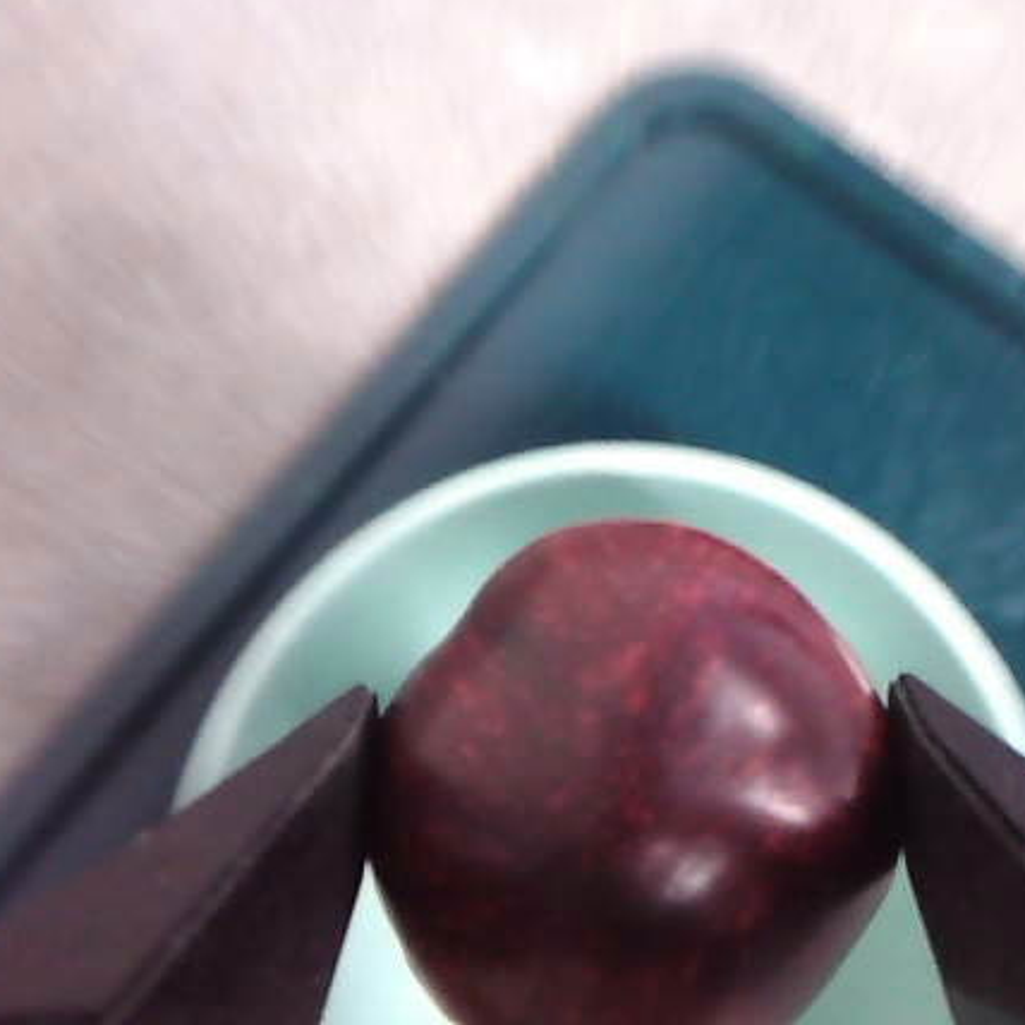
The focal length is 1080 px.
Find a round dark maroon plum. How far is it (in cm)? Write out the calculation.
Position in the image: (638, 822)
Edges: (377, 773), (884, 773)
Size in pixels = 884 − 377 = 507 px
Real size ≈ 5.3 cm
Depth = focal length × real size ÷ size in pixels = 1080 × 5.3 ÷ 507 = 11.3 cm
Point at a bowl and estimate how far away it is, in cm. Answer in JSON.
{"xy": [389, 592], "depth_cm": 16.6}
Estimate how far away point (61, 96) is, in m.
0.238
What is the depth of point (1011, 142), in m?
0.251
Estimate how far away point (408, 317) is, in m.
0.229
